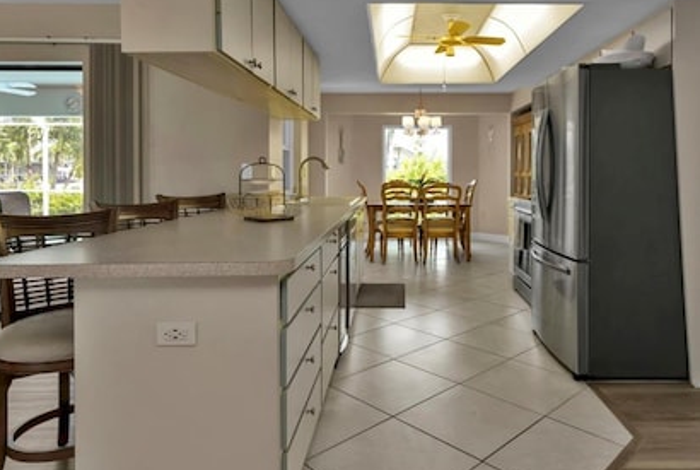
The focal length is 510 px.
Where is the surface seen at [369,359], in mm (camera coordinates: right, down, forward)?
(139, 746, 3182)

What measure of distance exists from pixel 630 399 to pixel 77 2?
444 cm

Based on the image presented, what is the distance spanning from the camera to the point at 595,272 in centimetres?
269

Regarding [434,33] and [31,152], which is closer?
[31,152]

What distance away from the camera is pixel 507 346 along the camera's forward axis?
3.33 metres

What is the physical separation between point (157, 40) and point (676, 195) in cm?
263

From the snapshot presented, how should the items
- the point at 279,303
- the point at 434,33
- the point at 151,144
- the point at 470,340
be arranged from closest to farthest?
1. the point at 279,303
2. the point at 470,340
3. the point at 151,144
4. the point at 434,33

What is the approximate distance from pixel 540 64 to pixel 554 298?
2.52m

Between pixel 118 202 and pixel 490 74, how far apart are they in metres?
4.20

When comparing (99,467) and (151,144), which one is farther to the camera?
(151,144)

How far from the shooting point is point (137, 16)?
193cm

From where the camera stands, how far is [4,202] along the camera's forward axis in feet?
14.7

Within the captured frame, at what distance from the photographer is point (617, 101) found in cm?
260

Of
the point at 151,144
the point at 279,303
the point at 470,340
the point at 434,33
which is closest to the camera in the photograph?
the point at 279,303

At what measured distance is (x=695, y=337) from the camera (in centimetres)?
261

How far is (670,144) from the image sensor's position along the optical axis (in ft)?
8.44

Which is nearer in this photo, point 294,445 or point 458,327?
point 294,445

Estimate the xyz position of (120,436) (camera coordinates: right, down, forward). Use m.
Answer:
(-0.65, 0.57, 1.64)

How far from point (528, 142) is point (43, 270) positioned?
211 inches

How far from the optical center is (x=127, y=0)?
193 cm

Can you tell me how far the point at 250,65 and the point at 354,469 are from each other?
5.79 feet

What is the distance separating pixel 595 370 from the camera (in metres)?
2.75

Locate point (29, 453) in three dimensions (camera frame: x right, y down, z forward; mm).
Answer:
(-1062, 728, 1975)
